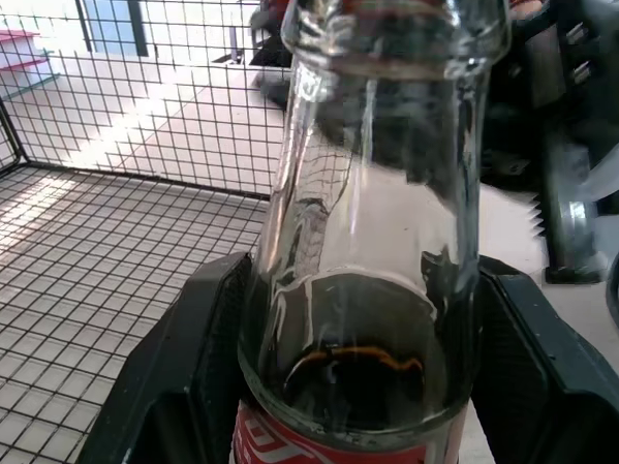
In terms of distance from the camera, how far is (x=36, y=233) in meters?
0.287

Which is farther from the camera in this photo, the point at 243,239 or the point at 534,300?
the point at 243,239

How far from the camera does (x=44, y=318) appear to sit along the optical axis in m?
0.224

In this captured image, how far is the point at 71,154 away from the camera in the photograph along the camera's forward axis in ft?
1.253

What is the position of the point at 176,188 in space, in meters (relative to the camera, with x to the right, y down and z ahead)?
(-0.110, -0.036, 0.337)

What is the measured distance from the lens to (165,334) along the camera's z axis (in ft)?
0.216

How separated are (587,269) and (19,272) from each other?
0.967 feet

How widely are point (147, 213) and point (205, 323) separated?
0.265 metres

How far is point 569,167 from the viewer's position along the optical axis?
0.358 feet

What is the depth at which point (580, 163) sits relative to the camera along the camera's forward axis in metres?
0.111

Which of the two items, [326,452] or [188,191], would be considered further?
[188,191]

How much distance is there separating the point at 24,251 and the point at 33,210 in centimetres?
5.4

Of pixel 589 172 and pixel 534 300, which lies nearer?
pixel 534 300

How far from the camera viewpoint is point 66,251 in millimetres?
271

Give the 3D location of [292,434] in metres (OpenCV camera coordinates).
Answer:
(-0.003, 0.033, 0.066)

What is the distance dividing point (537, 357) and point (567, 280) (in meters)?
0.041

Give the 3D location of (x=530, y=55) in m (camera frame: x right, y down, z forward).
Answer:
(0.061, -0.049, 0.113)

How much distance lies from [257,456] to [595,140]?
0.374ft

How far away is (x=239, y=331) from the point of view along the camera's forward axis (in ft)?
0.249

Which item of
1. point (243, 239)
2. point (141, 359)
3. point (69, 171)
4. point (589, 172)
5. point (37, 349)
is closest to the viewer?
point (141, 359)

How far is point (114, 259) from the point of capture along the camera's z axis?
0.265 metres

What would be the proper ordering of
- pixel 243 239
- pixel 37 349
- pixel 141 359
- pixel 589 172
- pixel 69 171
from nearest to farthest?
pixel 141 359 < pixel 589 172 < pixel 37 349 < pixel 243 239 < pixel 69 171

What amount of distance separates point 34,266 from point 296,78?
0.848 feet
